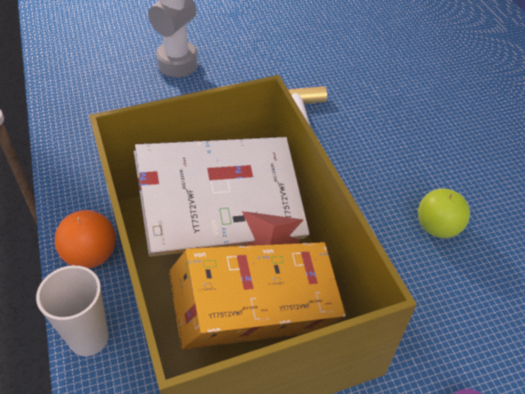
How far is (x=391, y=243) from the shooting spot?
2.744 ft

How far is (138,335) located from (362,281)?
288 millimetres

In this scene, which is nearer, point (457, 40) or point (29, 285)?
point (457, 40)

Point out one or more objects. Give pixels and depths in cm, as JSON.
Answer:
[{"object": "box", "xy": [253, 293], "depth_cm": 61.7}]

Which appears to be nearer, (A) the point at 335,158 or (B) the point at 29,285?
(A) the point at 335,158

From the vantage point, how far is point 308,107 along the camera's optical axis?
1.021m

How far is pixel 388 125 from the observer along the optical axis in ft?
3.267

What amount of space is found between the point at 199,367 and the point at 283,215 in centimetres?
21.1

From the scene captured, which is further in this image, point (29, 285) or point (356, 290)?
point (29, 285)

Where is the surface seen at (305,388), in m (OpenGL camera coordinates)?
(0.048, -0.212, -0.647)

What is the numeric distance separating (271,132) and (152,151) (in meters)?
0.228

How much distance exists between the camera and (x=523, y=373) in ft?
2.345

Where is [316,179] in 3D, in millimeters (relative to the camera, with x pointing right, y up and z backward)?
(69, 23, -748)

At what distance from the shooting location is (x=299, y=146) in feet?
2.561

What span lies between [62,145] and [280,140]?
389 millimetres

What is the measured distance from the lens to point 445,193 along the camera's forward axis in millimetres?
815

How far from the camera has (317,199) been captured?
0.765 m

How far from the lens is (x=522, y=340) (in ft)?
2.440
